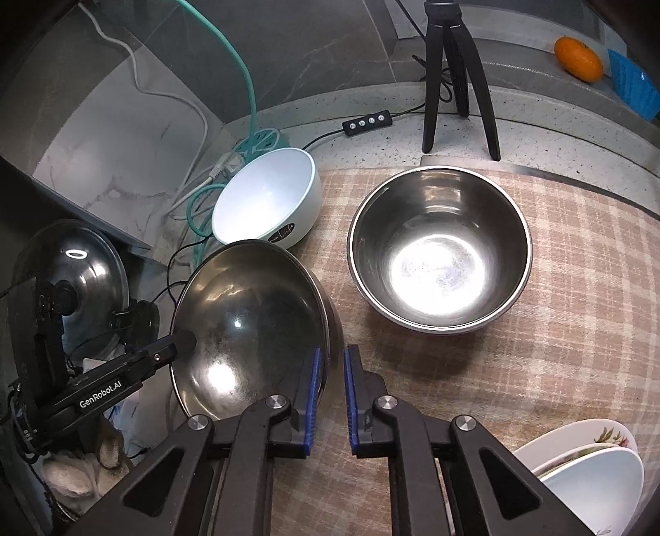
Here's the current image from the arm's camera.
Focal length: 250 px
| the surface at (534, 239) range from camera | 0.156 meters |
| depth reading for the surface at (331, 136) | 0.334 meters |
| farther object (the surface at (249, 433) | the surface at (175, 368)) | The surface at (175, 368) |
| the surface at (274, 273) vs the surface at (492, 223) closest | The surface at (492, 223) |
| the surface at (484, 198) depth (from camera) | 0.137 meters |
| d(the surface at (175, 368), the surface at (492, 223)) | 0.256 meters |
